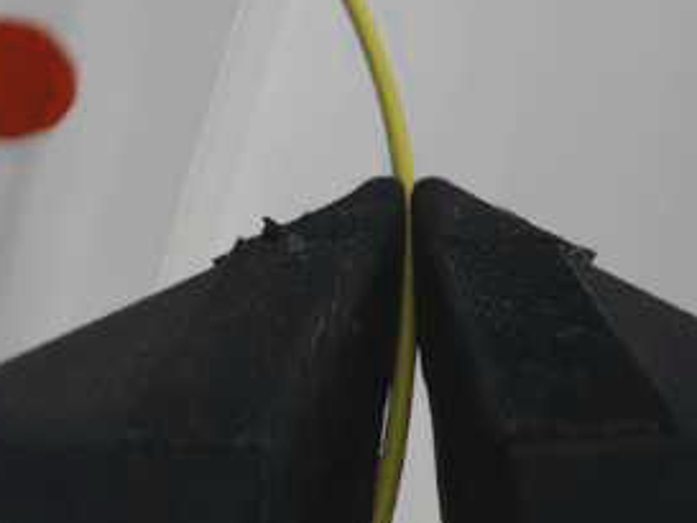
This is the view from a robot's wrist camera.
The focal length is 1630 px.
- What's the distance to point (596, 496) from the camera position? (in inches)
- 2.9 in
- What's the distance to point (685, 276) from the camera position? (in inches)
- 9.8 in
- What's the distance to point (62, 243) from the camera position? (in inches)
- 8.4 in
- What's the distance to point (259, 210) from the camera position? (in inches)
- 9.4 in
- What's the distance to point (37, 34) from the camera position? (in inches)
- 8.3 in
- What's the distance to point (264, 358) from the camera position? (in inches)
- 3.7 in
